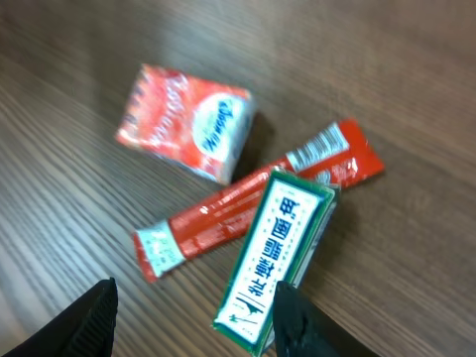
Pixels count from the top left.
Q1. To slide the orange-and-white packet @ (337, 160) away from the centre of the photo, which side of it should you push on, left or right?
1: right
2: left
A1. 2

Q2. Counting everything to the gripper's right as seen by the camera, is the orange-and-white packet @ (337, 160) one of the things counted?
1: yes
2: no
A2. 1

